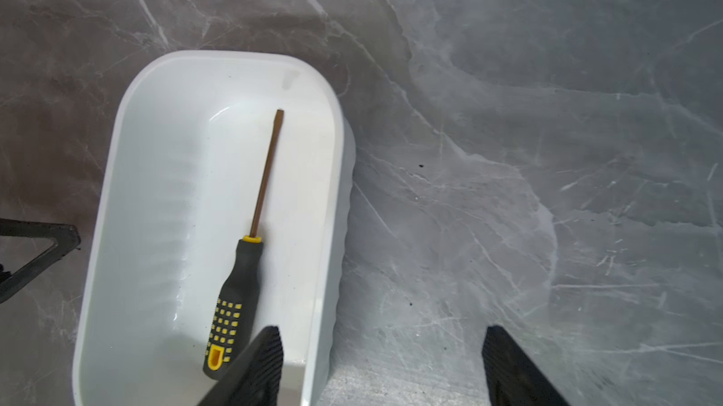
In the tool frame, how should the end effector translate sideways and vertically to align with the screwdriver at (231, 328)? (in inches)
4.3 left, 4.1 down
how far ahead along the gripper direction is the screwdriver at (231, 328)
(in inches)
3.4
